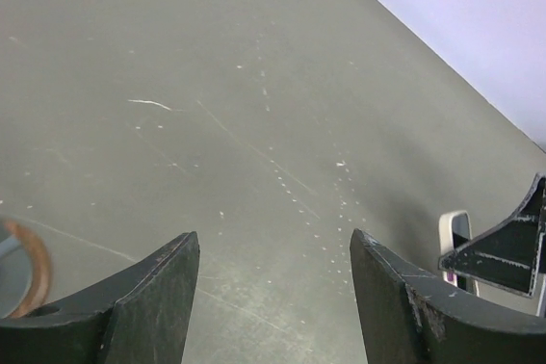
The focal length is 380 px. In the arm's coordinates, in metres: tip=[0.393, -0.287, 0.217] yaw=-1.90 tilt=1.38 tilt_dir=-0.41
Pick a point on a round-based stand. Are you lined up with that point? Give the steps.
Round-based stand: pixel (13, 288)
Where the gripper would land if it went straight down: (192, 321)
Gap right in the picture ≈ -0.131 m
Gap up in the picture ≈ 0.011 m
Picture right, in the arm's axes = (cos(yaw), sin(yaw)) = (cos(-1.90), sin(-1.90)) = (-0.323, -0.946)
Picture up, in the arm's axes = (-sin(yaw), cos(yaw)) = (0.946, -0.323)
Move = gap right × picture right + gap up × picture up = -0.131 × (-0.323, -0.946) + 0.011 × (0.946, -0.323) = (0.053, 0.120) m
Goal = tip + move = (0.393, -0.287) + (0.053, 0.120) = (0.446, -0.167) m
Length of the move = √(0.053² + 0.120²) = 0.131 m
Lined up (within 0.02 m)? 0.131 ≥ 0.02, so no
